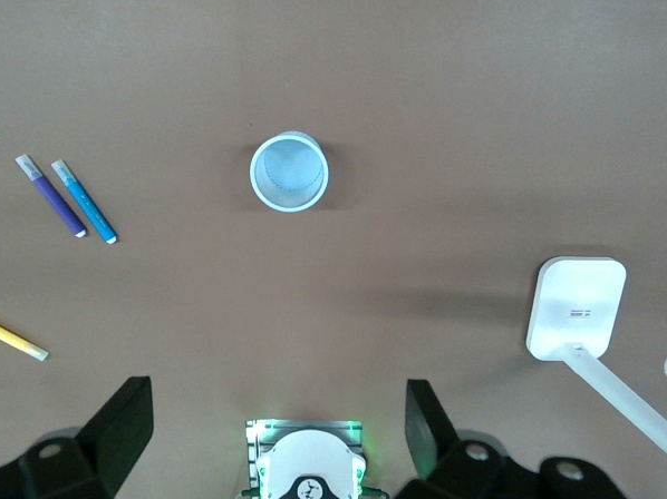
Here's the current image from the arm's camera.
What is the distance that the fingertips are from the pale blue cup at (x=289, y=172)? Say it as you would aloud.
four hundred forty-eight millimetres

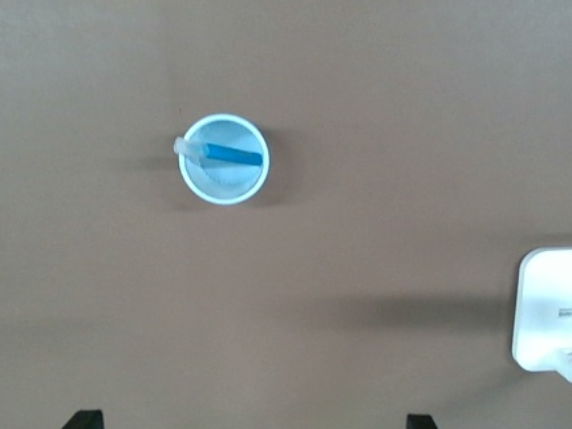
What is the distance that the fingertips are from the blue marker at (x=231, y=157)? Say it as you would aloud.
four hundred twenty-five millimetres

